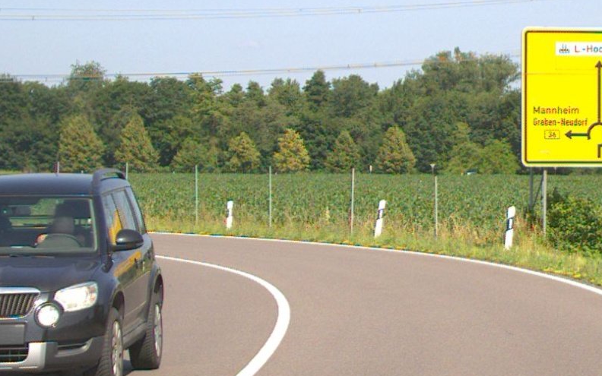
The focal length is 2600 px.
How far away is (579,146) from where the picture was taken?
49446 mm

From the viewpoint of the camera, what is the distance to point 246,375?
2048 centimetres

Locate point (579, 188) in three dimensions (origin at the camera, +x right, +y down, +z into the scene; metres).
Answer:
(5.39, -0.01, 50.14)

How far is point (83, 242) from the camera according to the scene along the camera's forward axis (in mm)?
20353

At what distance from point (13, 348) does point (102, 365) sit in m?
0.71

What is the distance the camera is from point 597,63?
1947 inches

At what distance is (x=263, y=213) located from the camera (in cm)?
7041

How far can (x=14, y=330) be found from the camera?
19.5 m

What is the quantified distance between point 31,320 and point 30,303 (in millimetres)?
134

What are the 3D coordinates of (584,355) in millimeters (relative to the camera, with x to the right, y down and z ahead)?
(2390, 1407, 21836)

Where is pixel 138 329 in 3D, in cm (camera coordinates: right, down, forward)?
(-123, 106, 1975)

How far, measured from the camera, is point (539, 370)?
2067cm

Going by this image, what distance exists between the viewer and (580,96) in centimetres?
4941

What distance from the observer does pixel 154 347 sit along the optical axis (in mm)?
20334

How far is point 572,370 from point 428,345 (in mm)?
3784

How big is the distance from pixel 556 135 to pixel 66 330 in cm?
3079

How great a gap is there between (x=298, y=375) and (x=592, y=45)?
2980cm
